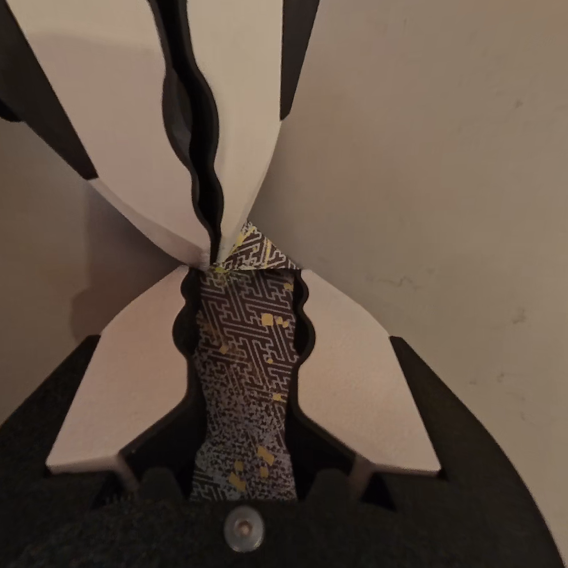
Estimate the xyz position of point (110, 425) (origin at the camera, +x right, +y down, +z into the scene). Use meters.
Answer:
(-0.036, 0.029, 0.062)

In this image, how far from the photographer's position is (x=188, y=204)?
100 mm

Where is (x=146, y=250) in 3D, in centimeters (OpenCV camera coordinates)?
(-6.1, -1.5, 14.1)

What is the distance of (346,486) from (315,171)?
127 millimetres

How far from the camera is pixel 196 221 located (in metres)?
0.104

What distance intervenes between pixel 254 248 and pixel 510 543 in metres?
0.115

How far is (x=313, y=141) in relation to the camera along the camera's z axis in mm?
152

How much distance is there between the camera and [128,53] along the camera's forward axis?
7.1 centimetres

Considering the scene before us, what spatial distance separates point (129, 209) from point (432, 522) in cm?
9.8

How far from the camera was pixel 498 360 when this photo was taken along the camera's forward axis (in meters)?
0.158

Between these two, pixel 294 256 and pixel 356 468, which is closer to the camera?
pixel 356 468

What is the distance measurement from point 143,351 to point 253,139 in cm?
7.0

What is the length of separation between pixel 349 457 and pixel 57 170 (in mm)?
158

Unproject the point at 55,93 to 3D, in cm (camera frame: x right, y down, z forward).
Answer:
(-4.9, -4.1, 6.7)

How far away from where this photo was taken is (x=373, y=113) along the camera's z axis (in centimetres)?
15.6

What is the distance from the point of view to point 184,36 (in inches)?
3.04

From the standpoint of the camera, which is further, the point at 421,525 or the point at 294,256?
the point at 294,256

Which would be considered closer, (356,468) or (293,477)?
(356,468)

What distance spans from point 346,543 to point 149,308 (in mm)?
76

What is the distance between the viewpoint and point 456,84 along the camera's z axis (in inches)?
6.33

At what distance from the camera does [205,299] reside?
0.467ft
